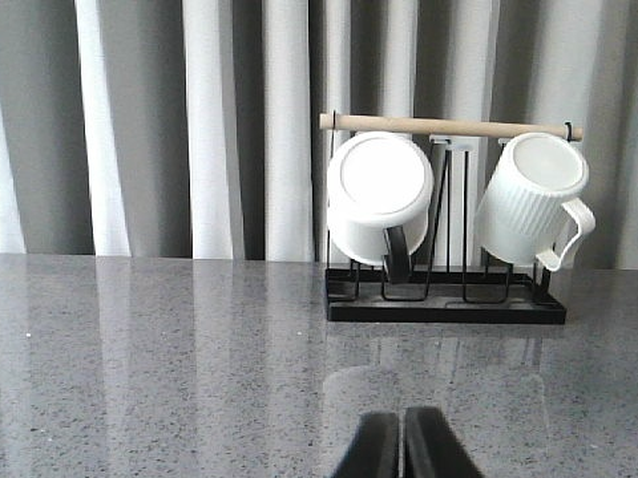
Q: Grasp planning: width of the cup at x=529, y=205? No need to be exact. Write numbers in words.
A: Ten centimetres.
